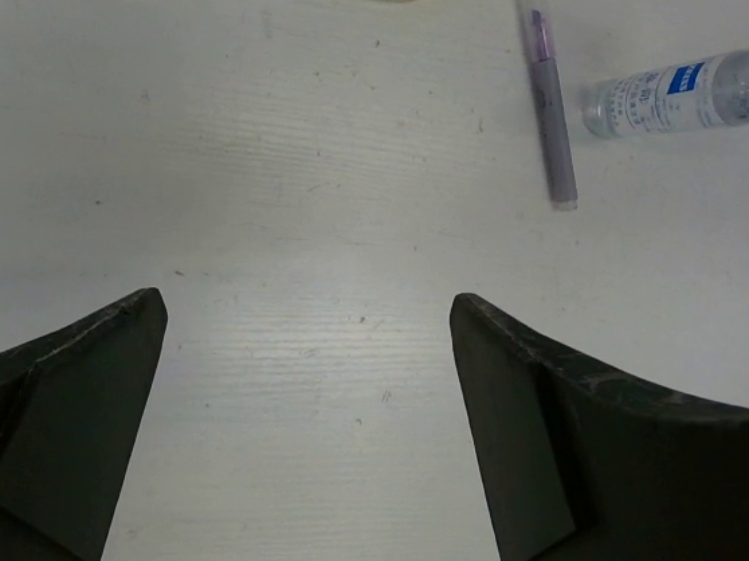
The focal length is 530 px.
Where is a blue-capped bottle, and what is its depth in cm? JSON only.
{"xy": [712, 91], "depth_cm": 21.8}
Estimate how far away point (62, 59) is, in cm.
22.6
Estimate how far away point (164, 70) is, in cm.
23.6
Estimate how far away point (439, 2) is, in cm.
26.3
